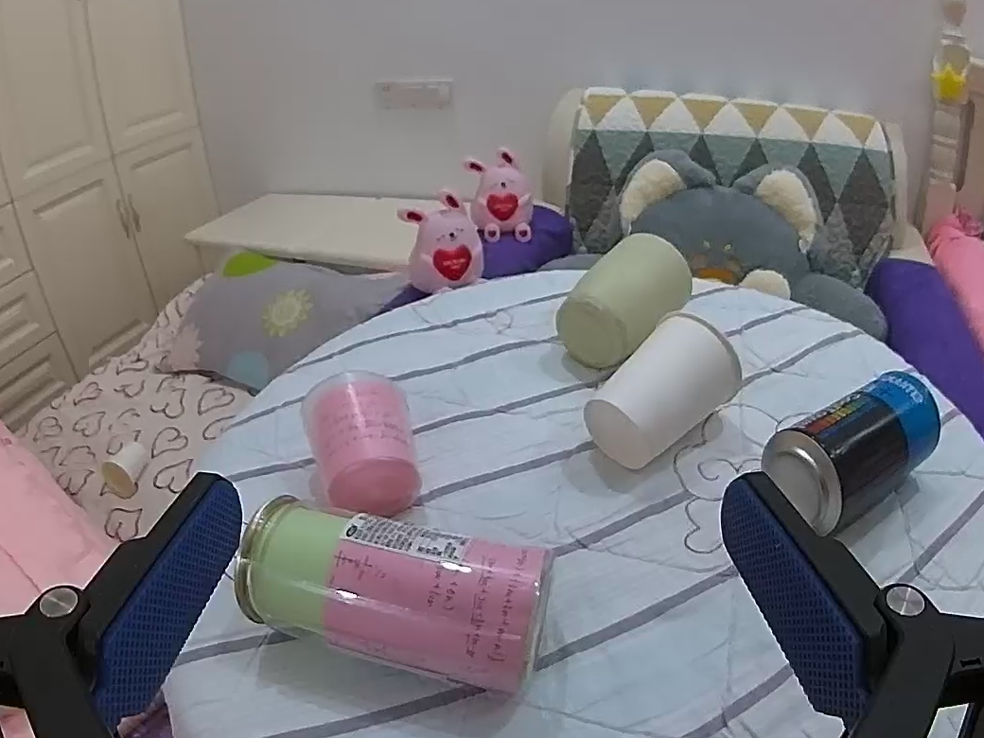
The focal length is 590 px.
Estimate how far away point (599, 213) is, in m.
1.124
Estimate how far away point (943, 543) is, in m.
0.236
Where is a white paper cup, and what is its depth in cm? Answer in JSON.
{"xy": [681, 376], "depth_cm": 33.3}
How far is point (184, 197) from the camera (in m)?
1.905
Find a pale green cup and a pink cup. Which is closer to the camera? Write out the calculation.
Pale green cup: at (640, 282), depth: about 43.0 cm
Pink cup: at (356, 414), depth: about 32.3 cm
Comparison: 32.3 < 43.0
Closer to the camera: pink cup
